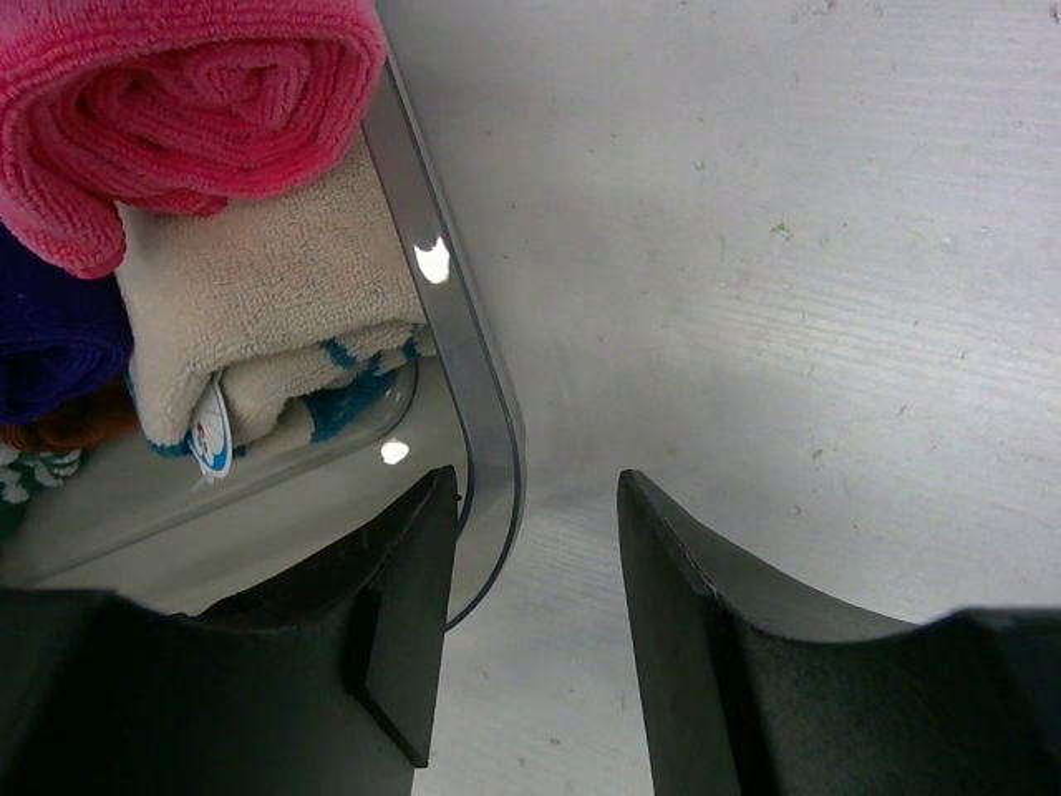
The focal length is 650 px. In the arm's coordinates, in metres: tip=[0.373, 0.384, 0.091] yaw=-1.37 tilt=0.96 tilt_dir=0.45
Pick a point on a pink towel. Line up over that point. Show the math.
Pink towel: pixel (163, 106)
Where the gripper would land: (610, 470)
Error right in the image ≈ -0.064 m
Error up in the image ≈ 0.077 m
Image right, in the arm's axes = (cos(yaw), sin(yaw)) = (cos(-1.37), sin(-1.37)) = (0.199, -0.980)
Image up, in the arm's axes = (-sin(yaw), cos(yaw)) = (0.980, 0.199)
Move = error right × image right + error up × image up = -0.064 × (0.199, -0.980) + 0.077 × (0.980, 0.199) = (0.063, 0.078) m
Goal = tip + move = (0.373, 0.384) + (0.063, 0.078) = (0.436, 0.462) m
Length of the move = √(0.063² + 0.078²) = 0.100 m
Lined up already (within 0.02 m)? 0.100 ≥ 0.02, so no
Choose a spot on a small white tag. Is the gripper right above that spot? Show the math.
Small white tag: pixel (211, 431)
Where the gripper would land: (610, 470)
Error right in the image ≈ -0.101 m
Error up in the image ≈ 0.012 m
Image right, in the arm's axes = (cos(yaw), sin(yaw)) = (cos(-1.37), sin(-1.37)) = (0.199, -0.980)
Image up, in the arm's axes = (-sin(yaw), cos(yaw)) = (0.980, 0.199)
Move = error right × image right + error up × image up = -0.101 × (0.199, -0.980) + 0.012 × (0.980, 0.199) = (-0.008, 0.101) m
Goal = tip + move = (0.373, 0.384) + (-0.008, 0.101) = (0.365, 0.485) m
Length of the move = √((-0.008)² + 0.101²) = 0.101 m
Lined up (within 0.02 m)? 0.101 ≥ 0.02, so no
